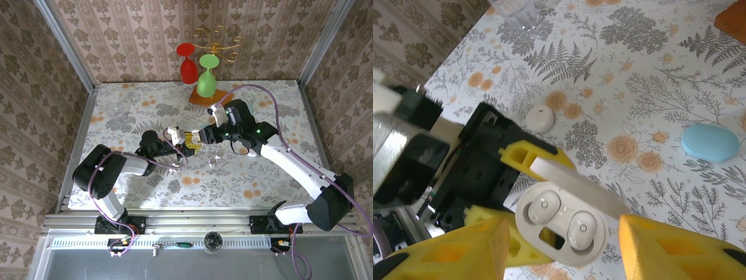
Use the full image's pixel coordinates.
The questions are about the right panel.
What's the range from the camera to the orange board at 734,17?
32.4 centimeters or so.
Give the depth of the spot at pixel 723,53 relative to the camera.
It's roughly 32.7 centimeters from the lens.
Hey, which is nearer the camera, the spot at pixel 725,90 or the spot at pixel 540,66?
The spot at pixel 725,90 is closer to the camera.
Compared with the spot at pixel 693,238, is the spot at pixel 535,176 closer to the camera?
no
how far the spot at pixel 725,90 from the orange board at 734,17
roughly 11.1 centimeters
